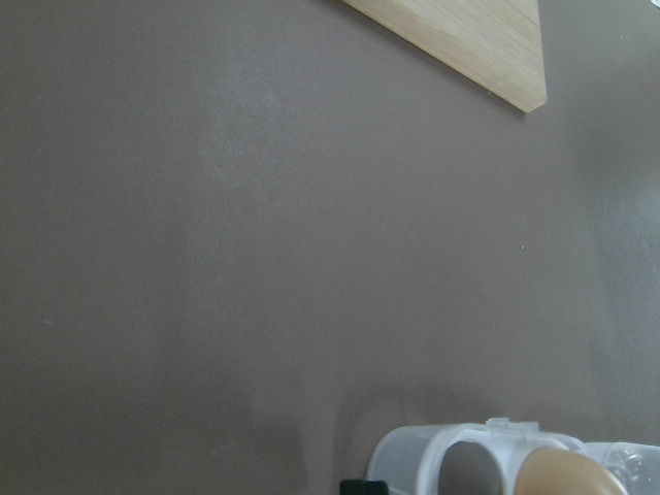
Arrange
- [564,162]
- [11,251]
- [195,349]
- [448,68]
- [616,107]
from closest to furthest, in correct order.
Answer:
[11,251], [195,349], [448,68], [564,162], [616,107]

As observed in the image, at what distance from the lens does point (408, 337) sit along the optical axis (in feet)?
0.72

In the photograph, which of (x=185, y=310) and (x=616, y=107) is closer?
(x=185, y=310)

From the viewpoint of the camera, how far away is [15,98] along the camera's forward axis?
0.15 m

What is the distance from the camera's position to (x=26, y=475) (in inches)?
5.16

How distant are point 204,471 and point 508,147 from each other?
0.848 ft

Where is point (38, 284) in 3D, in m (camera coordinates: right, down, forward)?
(-0.088, 0.010, 0.145)

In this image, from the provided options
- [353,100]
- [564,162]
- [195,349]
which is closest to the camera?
[195,349]

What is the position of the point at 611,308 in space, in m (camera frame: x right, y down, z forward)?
(0.191, 0.040, 0.327)

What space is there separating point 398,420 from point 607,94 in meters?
0.37

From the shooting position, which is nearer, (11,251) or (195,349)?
(11,251)

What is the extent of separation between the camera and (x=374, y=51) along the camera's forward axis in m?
0.26

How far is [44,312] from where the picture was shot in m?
0.14

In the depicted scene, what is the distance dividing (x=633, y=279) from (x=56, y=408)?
0.38 meters

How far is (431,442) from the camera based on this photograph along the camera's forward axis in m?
0.18

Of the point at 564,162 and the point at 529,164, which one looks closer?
the point at 529,164

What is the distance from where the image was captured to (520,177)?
1.009ft

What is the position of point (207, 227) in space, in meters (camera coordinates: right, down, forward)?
(-0.046, -0.009, 0.181)

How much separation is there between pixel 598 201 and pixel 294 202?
265 millimetres

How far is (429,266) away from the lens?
240 mm

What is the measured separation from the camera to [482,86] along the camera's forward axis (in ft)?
1.02

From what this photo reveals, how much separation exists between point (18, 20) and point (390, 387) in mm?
196

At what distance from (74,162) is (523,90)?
0.27 meters
